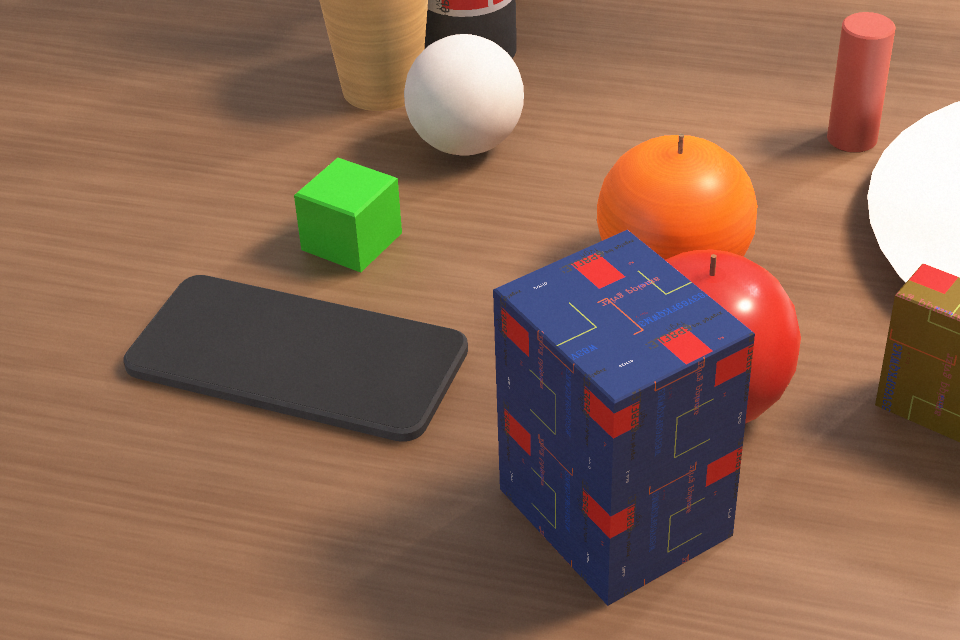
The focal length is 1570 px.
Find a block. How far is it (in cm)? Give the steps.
Location: (348, 214)
Edges: (294, 195), (401, 232)
Size in the image = sqrt((401 - 294)**2 + (232 - 195)**2) = 113 px
Actual size ~ 6.2 cm
Depth = focal length * actual size / size in the image = 1570 * 6.2 / 113 = 86.1 cm
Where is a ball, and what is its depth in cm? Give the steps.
Location: (464, 94)
Edges: (464, 34), (464, 154)
Size in the image = 154 - 34 = 120 px
Actual size ~ 6.5 cm
Depth = focal length * actual size / size in the image = 1570 * 6.5 / 120 = 85.0 cm
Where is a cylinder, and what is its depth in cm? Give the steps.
Location: (860, 81)
Edges: (850, 151), (870, 12)
Size in the image = sqrt((870 - 850)**2 + (151 - 12)**2) = 140 px
Actual size ~ 7.7 cm
Depth = focal length * actual size / size in the image = 1570 * 7.7 / 140 = 86.3 cm
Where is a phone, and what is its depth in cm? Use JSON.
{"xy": [299, 356], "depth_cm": 75.3}
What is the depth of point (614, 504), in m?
0.60
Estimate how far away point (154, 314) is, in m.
0.79
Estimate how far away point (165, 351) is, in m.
0.76
